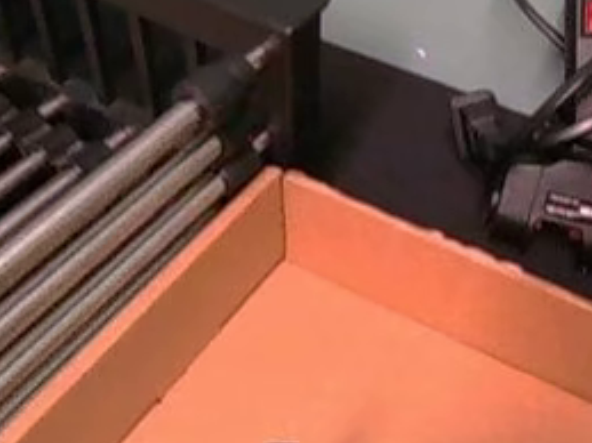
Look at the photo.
Q1. Okay, the surface at (129, 430) versus the surface at (451, 119): which one's closer to the camera?
A1. surface at (129, 430)

Q2. Work out how far the surface at (136, 117) is from the camera's viewpoint. (Unit: inches) Leave out the unit.
A2. 13.3

Q3. What's the camera depth reading for the surface at (408, 387)? (Unit: inches) Leave out the unit.
A3. 10.8

Q4. Need depth of the surface at (476, 336) from the camera. (Unit: inches) Leave out the unit.
A4. 11.0

Q5. What distance is the surface at (417, 407) from the camera at? (Unit: inches) Leave out the unit.
A5. 10.6

